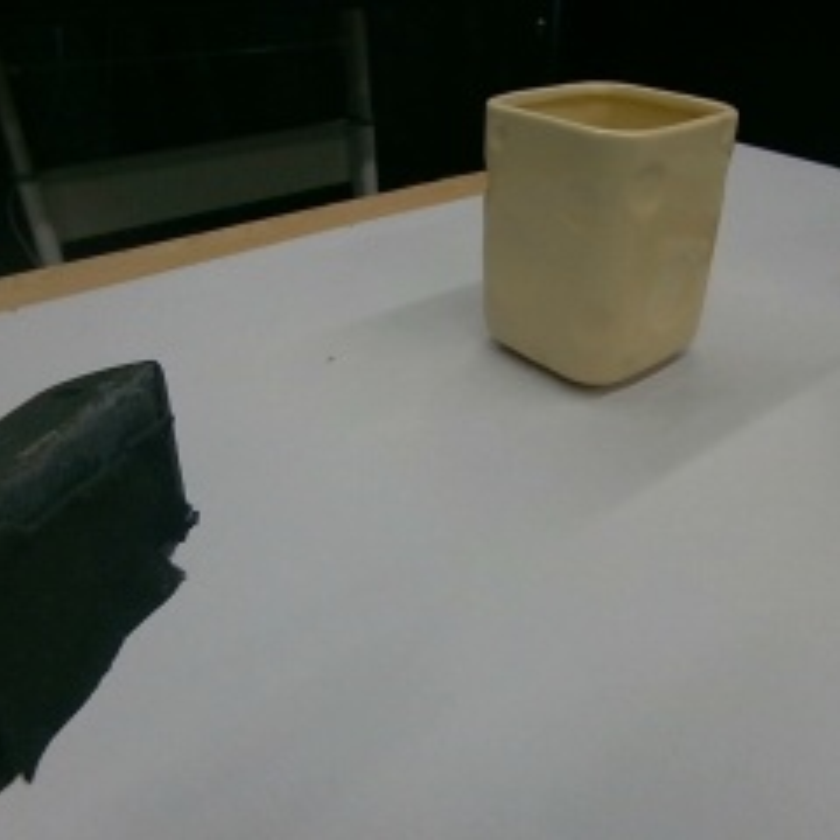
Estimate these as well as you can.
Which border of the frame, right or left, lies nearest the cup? Right.
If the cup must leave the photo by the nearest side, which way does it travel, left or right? Right.
